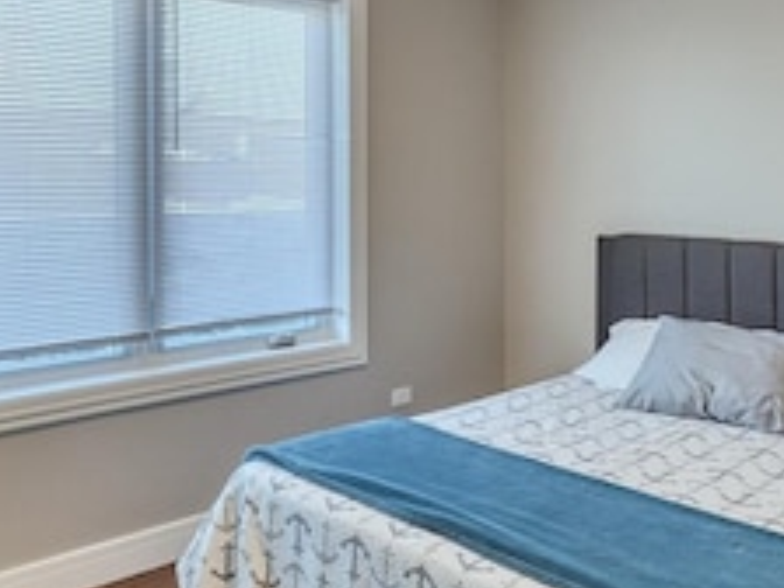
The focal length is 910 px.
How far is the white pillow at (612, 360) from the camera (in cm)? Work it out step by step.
Endpoints: (640, 318), (599, 389)
Real size ≈ 32.2 cm
Size in the image = √((640 − 599)² + (389 − 318)²) = 82 px
Distance = focal length × real size / size in the image = 910 × 32.2 / 82 = 357.3 cm
